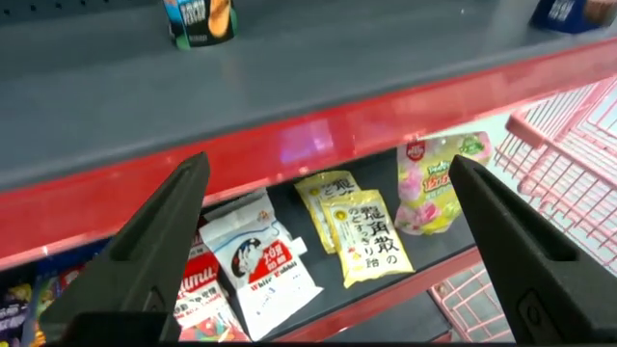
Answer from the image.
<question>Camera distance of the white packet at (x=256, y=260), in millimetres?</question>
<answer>About 547 millimetres</answer>
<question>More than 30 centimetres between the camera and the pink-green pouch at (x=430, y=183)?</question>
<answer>Yes</answer>
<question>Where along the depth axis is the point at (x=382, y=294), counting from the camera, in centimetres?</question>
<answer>About 56.2 centimetres</answer>
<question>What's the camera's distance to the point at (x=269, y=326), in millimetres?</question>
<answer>About 508 millimetres</answer>
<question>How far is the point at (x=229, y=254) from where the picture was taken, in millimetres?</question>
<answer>About 549 millimetres</answer>
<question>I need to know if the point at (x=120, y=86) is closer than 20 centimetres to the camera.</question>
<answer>No</answer>
